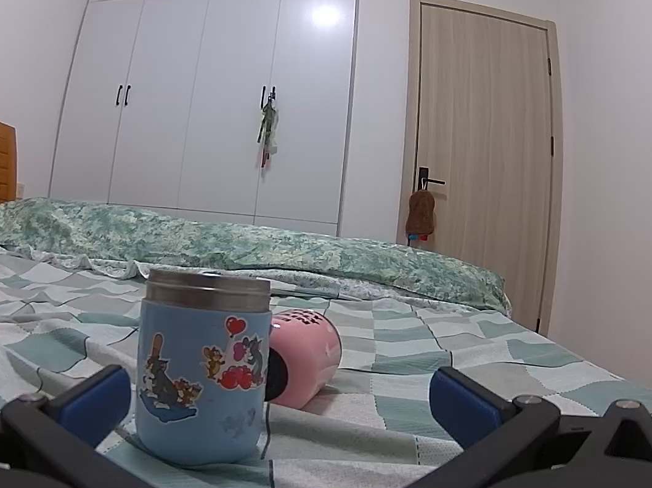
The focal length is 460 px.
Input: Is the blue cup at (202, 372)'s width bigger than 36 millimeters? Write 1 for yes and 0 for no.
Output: 1
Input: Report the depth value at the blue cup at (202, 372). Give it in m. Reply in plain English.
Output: In this image, the depth of the blue cup at (202, 372) is roughly 0.242 meters.
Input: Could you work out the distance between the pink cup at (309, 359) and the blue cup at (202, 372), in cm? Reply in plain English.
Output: The estimated distance from the blue cup at (202, 372) to the pink cup at (309, 359) is 13.1 centimeters.
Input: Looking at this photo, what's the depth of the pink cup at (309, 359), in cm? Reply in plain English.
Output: Relative to the camera, the pink cup at (309, 359) sits at a depth of 35.5 centimeters.
